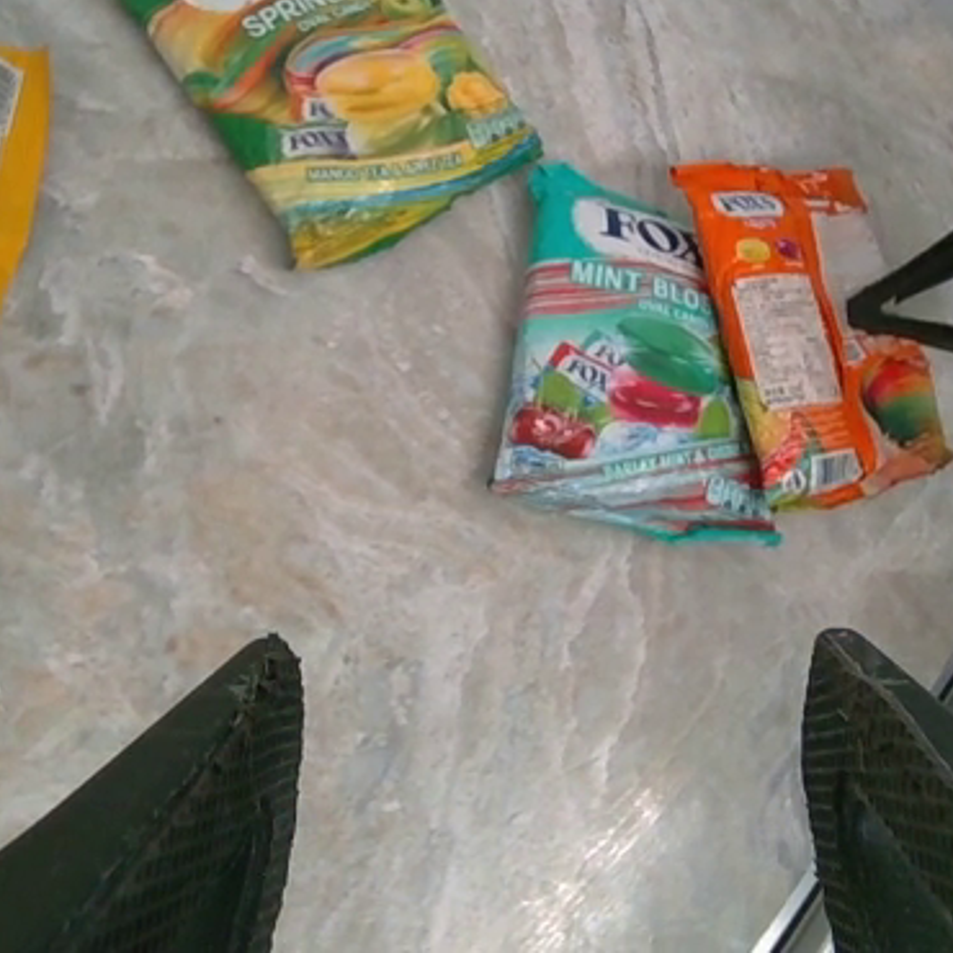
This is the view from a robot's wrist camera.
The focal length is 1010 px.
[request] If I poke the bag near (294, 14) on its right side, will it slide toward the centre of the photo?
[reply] no
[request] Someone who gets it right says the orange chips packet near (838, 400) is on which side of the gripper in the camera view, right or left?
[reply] right
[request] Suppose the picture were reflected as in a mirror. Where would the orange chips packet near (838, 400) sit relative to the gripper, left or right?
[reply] left
